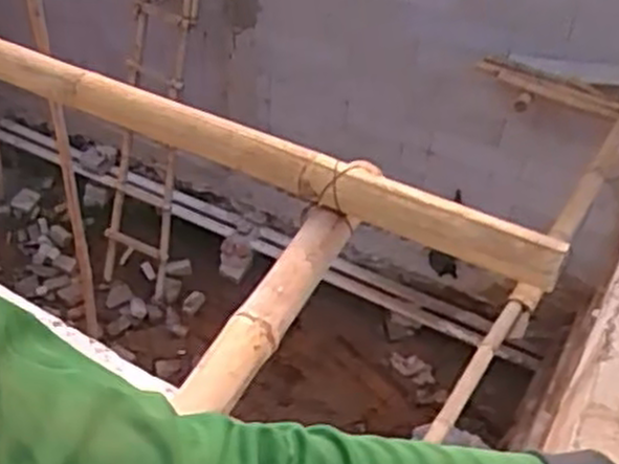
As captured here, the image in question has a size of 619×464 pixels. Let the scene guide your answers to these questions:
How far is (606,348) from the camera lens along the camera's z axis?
1.757m

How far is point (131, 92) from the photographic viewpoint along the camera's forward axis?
125.9cm

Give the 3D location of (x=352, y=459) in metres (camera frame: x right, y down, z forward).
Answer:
(0.020, 0.114, 0.409)

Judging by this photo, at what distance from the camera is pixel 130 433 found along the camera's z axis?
1.075 feet

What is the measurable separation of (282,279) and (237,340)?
120 millimetres

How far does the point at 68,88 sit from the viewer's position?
51.77 inches

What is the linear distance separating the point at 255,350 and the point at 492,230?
1.124 feet

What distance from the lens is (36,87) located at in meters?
1.357

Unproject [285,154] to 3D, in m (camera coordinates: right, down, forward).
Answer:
(-0.038, -0.116, 1.193)

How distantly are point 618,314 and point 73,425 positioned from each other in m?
1.704

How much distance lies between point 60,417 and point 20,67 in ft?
3.918

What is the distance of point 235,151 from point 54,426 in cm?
94.9

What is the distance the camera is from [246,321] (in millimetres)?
1057

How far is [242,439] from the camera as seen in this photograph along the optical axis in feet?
1.280

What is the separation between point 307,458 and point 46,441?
15.4 centimetres

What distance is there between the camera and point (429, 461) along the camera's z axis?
1.365ft

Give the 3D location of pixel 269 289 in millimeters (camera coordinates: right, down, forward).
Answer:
(-56, 79, 1097)

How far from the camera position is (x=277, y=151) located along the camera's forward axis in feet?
3.918
